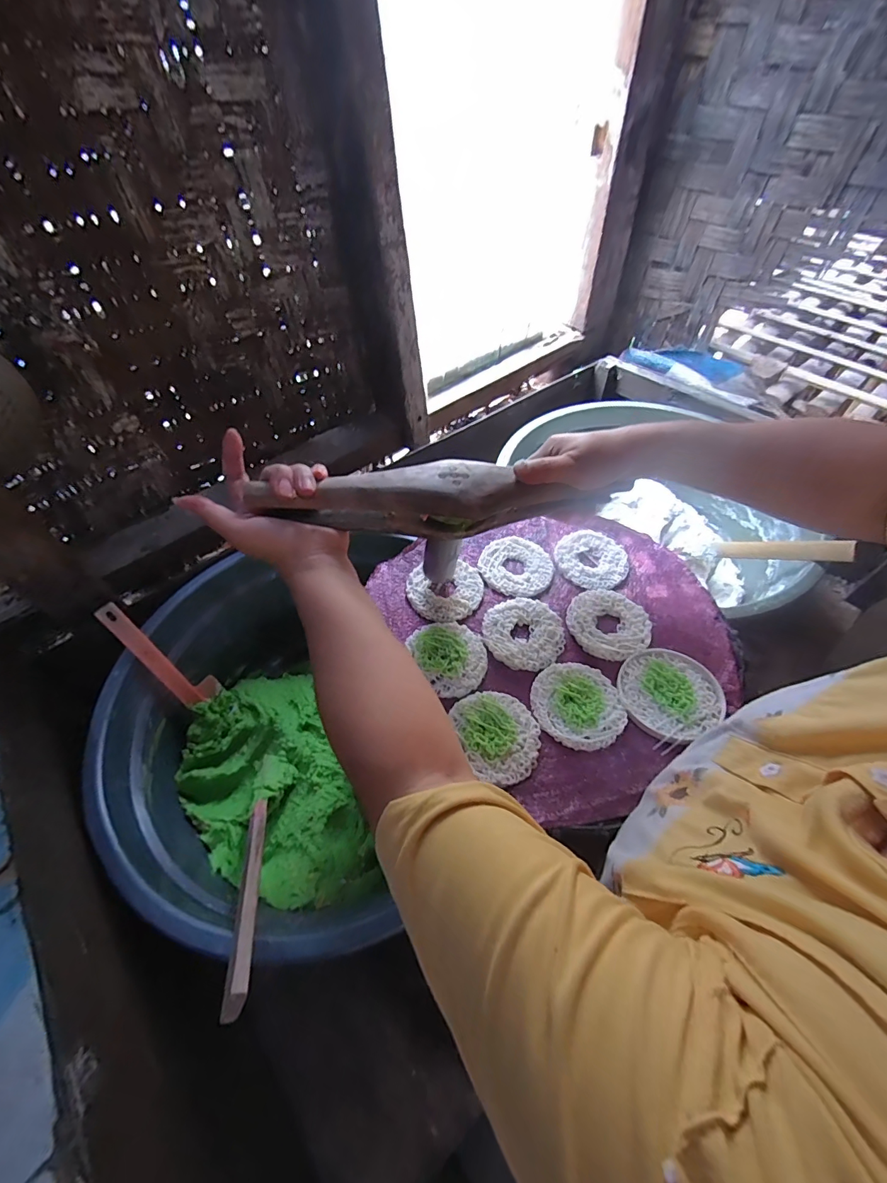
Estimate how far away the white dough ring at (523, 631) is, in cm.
43.8
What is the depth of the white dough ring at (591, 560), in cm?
49.0
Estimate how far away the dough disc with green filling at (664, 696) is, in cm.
39.3
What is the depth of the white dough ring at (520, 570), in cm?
48.8
